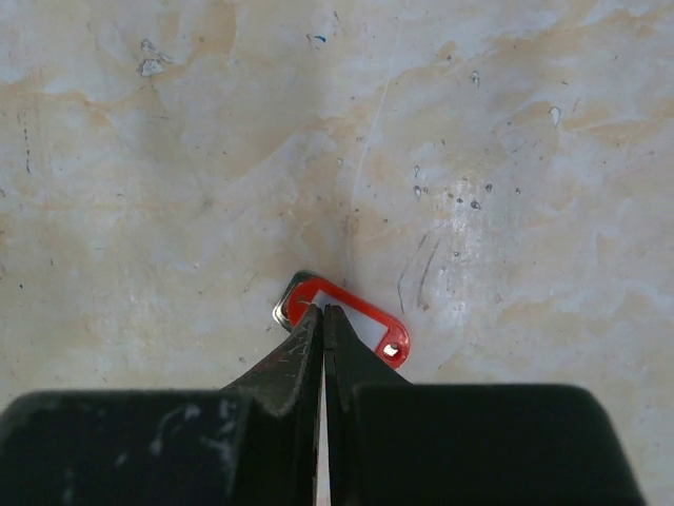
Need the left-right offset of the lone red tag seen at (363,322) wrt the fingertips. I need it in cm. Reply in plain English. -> Maybe 1.4 centimetres to the right.
